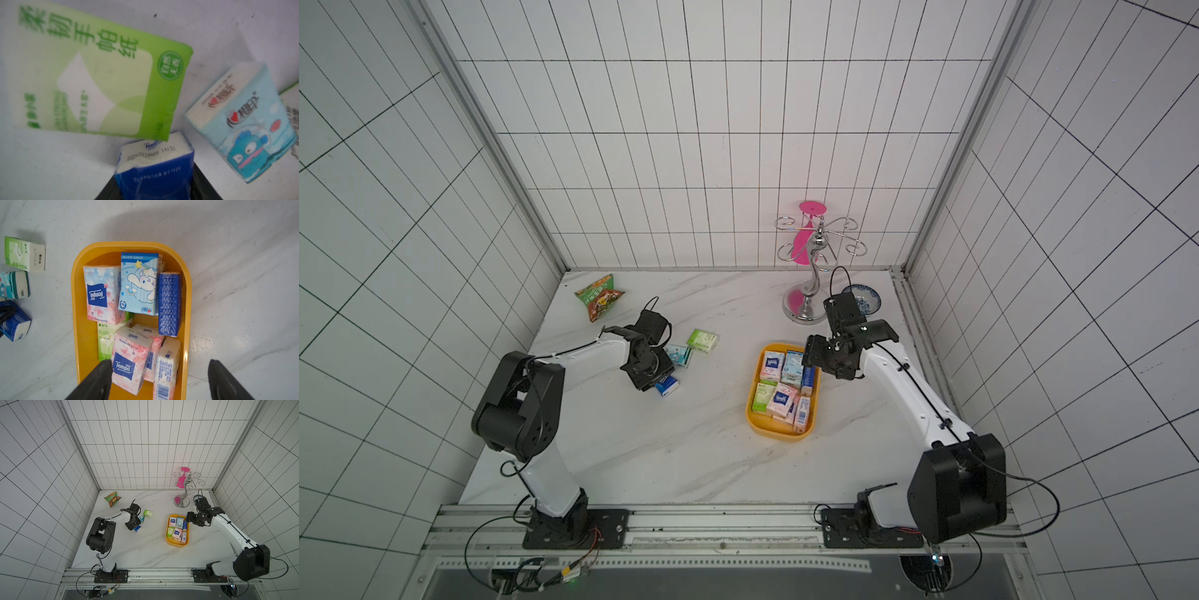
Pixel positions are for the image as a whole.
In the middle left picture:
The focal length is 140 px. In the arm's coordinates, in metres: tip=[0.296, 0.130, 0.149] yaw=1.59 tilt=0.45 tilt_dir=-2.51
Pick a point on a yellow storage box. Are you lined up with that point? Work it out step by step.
Yellow storage box: at (75, 314)
Where the gripper would land: (180, 323)
Gap right in the picture ≈ -0.147 m
Gap up in the picture ≈ 0.004 m
Picture right, in the arm's axes = (cos(yaw), sin(yaw)) = (cos(1.59), sin(1.59)) = (-0.019, 1.000)
Picture up, in the arm's axes = (-sin(yaw), cos(yaw)) = (-1.000, -0.019)
Move = gap right × picture right + gap up × picture up = -0.147 × (-0.019, 1.000) + 0.004 × (-1.000, -0.019) = (-0.001, -0.147) m
Target = tip + move = (0.296, 0.130) + (-0.001, -0.147) = (0.295, -0.017) m
Distance to move = √((-0.001)² + (-0.147)²) = 0.147 m
Lined up (within 0.02 m)? 0.147 ≥ 0.02, so no
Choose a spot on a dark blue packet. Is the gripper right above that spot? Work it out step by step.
Dark blue packet: at (14, 323)
Where the gripper would land: (180, 323)
Gap right in the picture ≈ -0.355 m
Gap up in the picture ≈ -0.042 m
Picture right, in the arm's axes = (cos(yaw), sin(yaw)) = (cos(1.59), sin(1.59)) = (-0.019, 1.000)
Picture up, in the arm's axes = (-sin(yaw), cos(yaw)) = (-1.000, -0.019)
Move = gap right × picture right + gap up × picture up = -0.355 × (-0.019, 1.000) + (-0.042) × (-1.000, -0.019) = (0.049, -0.354) m
Target = tip + move = (0.296, 0.130) + (0.049, -0.354) = (0.345, -0.224) m
Distance to move = √(0.049² + (-0.354)²) = 0.357 m
Lined up (within 0.02 m)? 0.357 ≥ 0.02, so no
